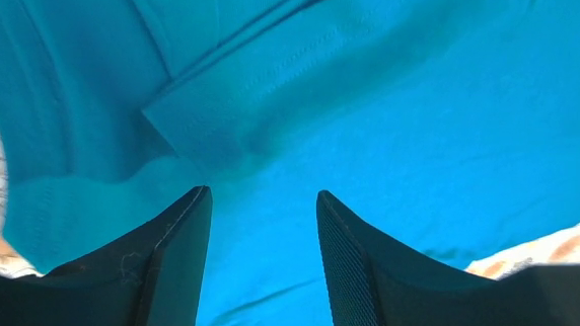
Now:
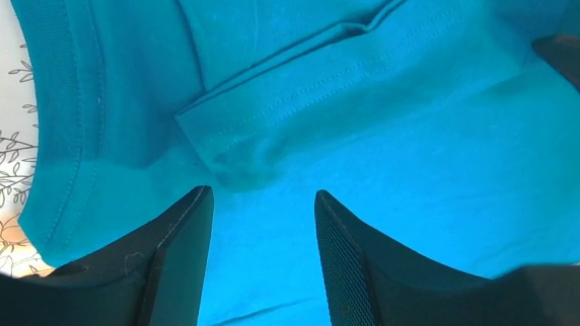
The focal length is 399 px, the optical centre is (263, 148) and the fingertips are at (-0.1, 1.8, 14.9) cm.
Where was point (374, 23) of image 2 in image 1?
out of view
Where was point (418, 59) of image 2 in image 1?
[406, 13]
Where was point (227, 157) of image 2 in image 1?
[206, 145]
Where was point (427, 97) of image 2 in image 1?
[422, 53]
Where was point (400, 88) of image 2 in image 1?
[389, 49]
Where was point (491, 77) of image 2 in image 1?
[494, 22]
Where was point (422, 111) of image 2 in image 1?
[418, 69]
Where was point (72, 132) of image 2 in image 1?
[36, 139]
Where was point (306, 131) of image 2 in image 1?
[290, 108]
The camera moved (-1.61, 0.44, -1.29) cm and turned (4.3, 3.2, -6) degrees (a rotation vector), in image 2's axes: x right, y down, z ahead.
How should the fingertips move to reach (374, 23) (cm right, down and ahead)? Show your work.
Match in image 1: out of view, so can't triangulate
Depth ≈ 15.2 cm
Right of the camera = (x - centre x) × depth / focal length = (374 - 263) × 15.2 / 399 = 4.2 cm
Down from the camera = (y - centre y) × depth / focal length = (23 - 148) × 15.2 / 399 = -4.8 cm
Offset = (right, down, depth) - fingertips = (4.2, -4.8, 15.2) - (-0.1, 1.8, 14.9) = (4.3, -6.6, 0.3) cm
Would closing now pinch that exact spot? no
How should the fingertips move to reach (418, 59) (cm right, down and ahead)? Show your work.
Match in image 1: (406, 13)
Lens distortion: small
Without the rotation = (406, 13) rotated by (-4.3, -3.2, 6) degrees = (390, 62)
Parallax in x = 390 - 418 = -28 px
Pixels from centre = 390 - 263 = 127 px
Depth = (focal length × move right - pixels from centre × move ahead) / parallax = (399 × (-1.61) - 127 × (-1.29)) / (-28) = (-642.39 - (-163.83)) / (-28) = -478.56 / (-28) = 17.1 cm
Right of the camera = (x - centre x) × depth / focal length = (418 - 263) × 17.1 / 399 = 6.6 cm
Down from the camera = (y - centre y) × depth / focal length = (59 - 148) × 17.1 / 399 = -3.8 cm
Offset = (right, down, depth) - fingertips = (6.6, -3.8, 17.1) - (-0.1, 1.8, 14.9) = (6.7, -5.6, 2.2) cm
Would closing now pinch that exact spot? no
